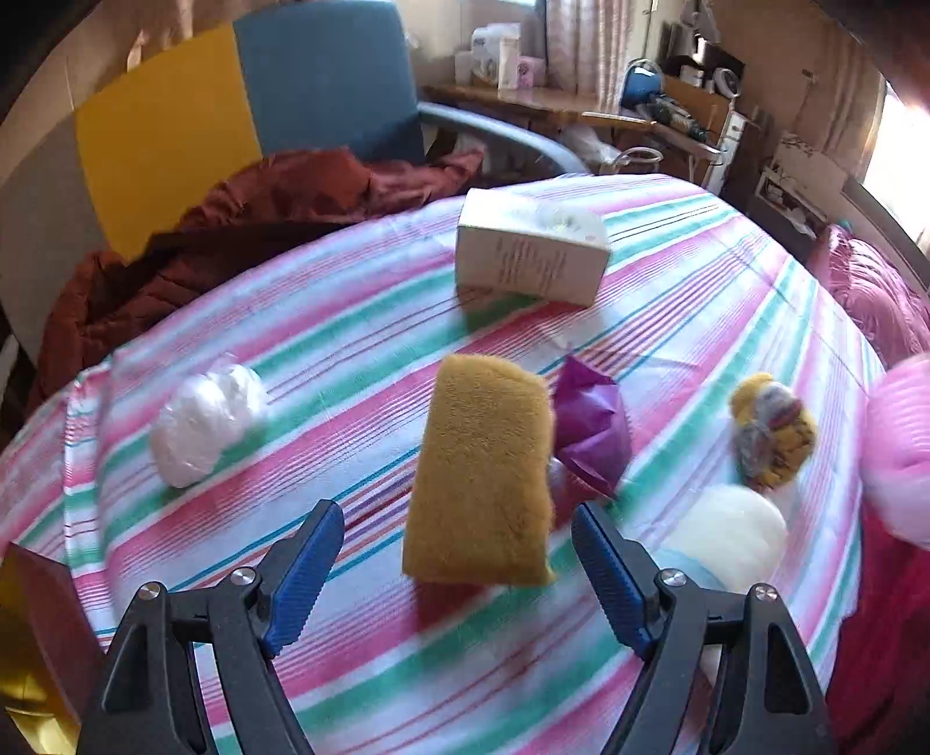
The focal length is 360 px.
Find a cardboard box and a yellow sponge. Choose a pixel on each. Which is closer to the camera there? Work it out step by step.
Cardboard box: pixel (550, 250), depth ≈ 19.9 cm
Yellow sponge: pixel (479, 520), depth ≈ 10.7 cm
Compare the depths: 10.7 < 19.9
Answer: yellow sponge
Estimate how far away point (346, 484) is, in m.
0.158
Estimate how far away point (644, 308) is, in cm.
23.4
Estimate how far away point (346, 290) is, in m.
0.231
